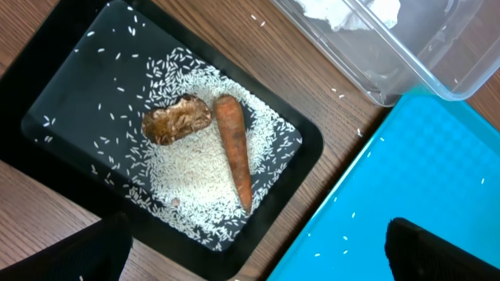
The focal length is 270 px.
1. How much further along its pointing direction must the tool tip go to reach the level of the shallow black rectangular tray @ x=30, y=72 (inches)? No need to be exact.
6 inches more.
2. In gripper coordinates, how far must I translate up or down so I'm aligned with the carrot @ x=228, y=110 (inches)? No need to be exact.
It's 1 inch down in the gripper's frame.
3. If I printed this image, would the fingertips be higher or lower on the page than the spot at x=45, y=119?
The fingertips are lower in the image.
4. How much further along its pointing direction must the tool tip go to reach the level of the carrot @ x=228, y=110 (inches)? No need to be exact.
7 inches more.
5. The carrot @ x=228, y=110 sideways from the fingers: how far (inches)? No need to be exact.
1 inch left or so.
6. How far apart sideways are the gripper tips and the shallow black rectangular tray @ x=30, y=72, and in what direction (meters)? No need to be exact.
Roughly 0.20 meters left.
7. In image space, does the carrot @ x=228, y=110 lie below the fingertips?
No.
